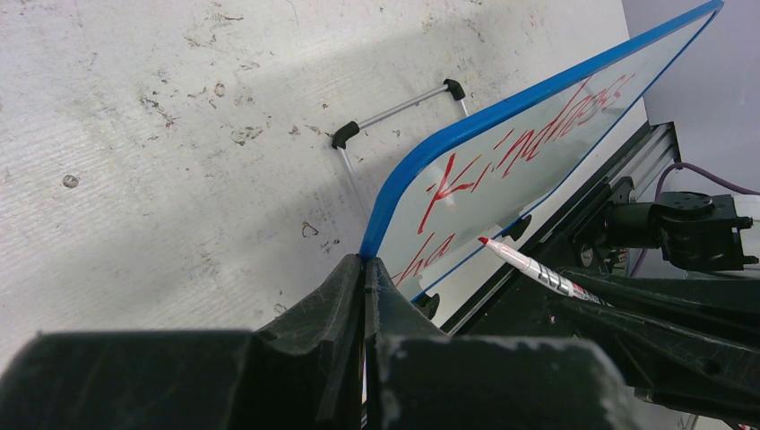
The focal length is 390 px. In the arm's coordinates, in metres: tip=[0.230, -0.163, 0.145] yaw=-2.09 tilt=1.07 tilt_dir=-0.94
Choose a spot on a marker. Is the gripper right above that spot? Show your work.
Marker: at (521, 262)
Spot straight below the gripper: (251, 250)
Offset right in the picture ≈ 0.117 m
Offset up in the picture ≈ -0.003 m
Picture right, in the arm's axes = (cos(yaw), sin(yaw)) = (cos(-2.09), sin(-2.09)) = (-0.496, -0.868)
Picture up, in the arm's axes = (-sin(yaw), cos(yaw)) = (0.868, -0.496)
Move = offset right × picture right + offset up × picture up = 0.117 × (-0.496, -0.868) + (-0.003) × (0.868, -0.496) = (-0.061, -0.100) m
New position = tip + move = (0.230, -0.163) + (-0.061, -0.100) = (0.169, -0.263) m
Length of the move = √((-0.061)² + (-0.100)²) = 0.117 m
Lined up (within 0.02 m)? 0.117 ≥ 0.02, so no
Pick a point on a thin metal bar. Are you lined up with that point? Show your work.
Thin metal bar: at (442, 89)
Spot straight below the gripper: (251, 250)
Offset right in the picture ≈ 0.172 m
Offset up in the picture ≈ 0.148 m
Picture right, in the arm's axes = (cos(yaw), sin(yaw)) = (cos(-2.09), sin(-2.09)) = (-0.496, -0.868)
Picture up, in the arm's axes = (-sin(yaw), cos(yaw)) = (0.868, -0.496)
Move = offset right × picture right + offset up × picture up = 0.172 × (-0.496, -0.868) + 0.148 × (0.868, -0.496) = (0.043, -0.223) m
New position = tip + move = (0.230, -0.163) + (0.043, -0.223) = (0.273, -0.386) m
Length of the move = √(0.043² + (-0.223)²) = 0.227 m
Lined up (within 0.02 m)? 0.227 ≥ 0.02, so no
